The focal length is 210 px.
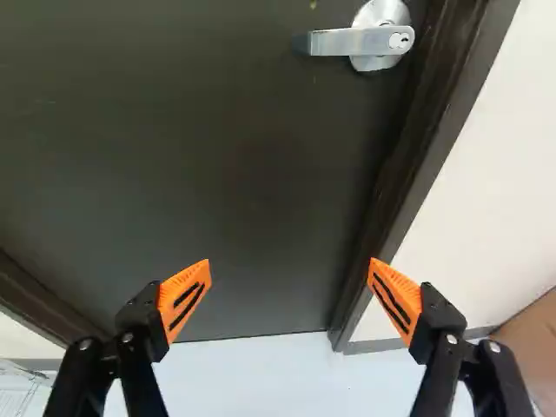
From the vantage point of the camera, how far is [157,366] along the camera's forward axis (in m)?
0.910

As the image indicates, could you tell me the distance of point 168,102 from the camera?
308 mm

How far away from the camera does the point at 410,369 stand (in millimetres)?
888

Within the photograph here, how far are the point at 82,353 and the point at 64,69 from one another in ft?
1.259

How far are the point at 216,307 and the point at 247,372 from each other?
388 mm

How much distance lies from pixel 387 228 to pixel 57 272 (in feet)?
2.836

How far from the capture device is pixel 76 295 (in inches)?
25.40

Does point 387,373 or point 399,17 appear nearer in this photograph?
point 399,17

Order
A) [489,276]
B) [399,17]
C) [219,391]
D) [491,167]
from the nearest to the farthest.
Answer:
[399,17] → [491,167] → [489,276] → [219,391]

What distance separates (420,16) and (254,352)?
1158mm

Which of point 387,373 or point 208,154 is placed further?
point 387,373

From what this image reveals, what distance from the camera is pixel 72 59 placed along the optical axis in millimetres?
267

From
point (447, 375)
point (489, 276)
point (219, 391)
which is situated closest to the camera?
point (447, 375)

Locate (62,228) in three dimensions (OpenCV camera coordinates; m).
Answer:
(-0.514, 0.024, 0.471)

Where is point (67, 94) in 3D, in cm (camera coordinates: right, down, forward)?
(-32.0, -18.1, 29.5)

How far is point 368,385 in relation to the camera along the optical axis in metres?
0.849

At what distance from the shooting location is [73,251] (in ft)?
1.712

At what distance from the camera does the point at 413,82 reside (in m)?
0.301

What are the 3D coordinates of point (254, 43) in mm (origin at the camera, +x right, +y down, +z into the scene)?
(-40, -230, 271)

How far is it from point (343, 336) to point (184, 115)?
867 mm

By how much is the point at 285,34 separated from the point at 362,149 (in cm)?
21.1

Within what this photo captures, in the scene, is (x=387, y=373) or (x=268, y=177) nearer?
(x=268, y=177)

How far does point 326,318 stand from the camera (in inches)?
33.62
